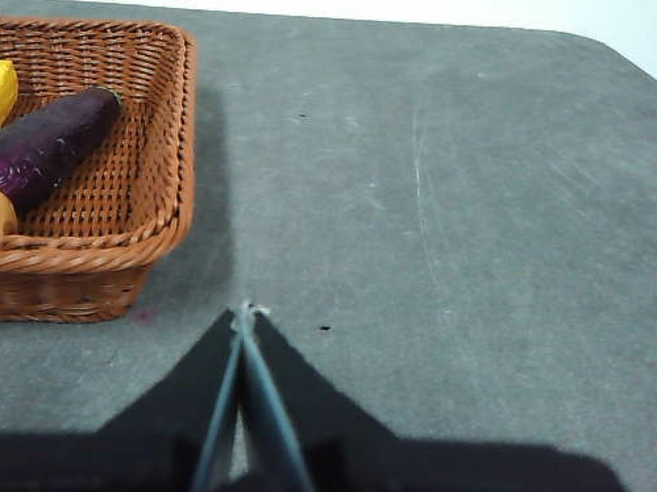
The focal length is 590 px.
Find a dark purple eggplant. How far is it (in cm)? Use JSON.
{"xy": [29, 155], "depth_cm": 31.7}
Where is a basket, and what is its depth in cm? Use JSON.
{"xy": [82, 254], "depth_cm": 23.2}
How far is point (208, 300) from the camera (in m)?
0.303
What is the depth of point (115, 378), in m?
0.259
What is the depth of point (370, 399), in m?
0.260
